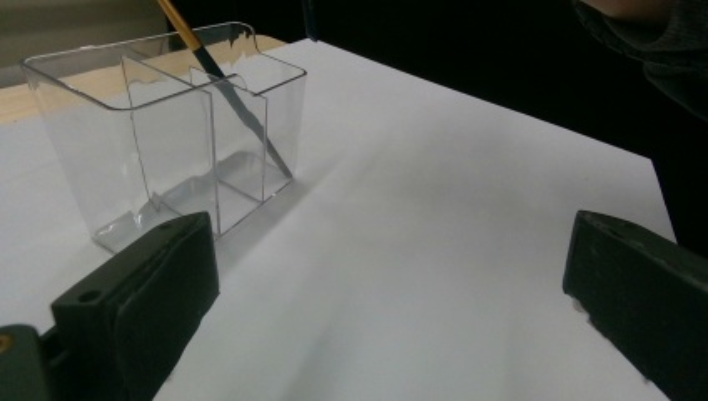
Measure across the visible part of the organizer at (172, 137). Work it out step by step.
Actual span ≈ 13.0 cm
Edge pixels: (58, 158), (299, 117)
Apparent span = sqrt((299 - 58)^2 + (158 - 117)^2) = 244 px
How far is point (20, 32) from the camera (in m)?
1.172
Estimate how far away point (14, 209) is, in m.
0.211
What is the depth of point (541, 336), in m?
0.212
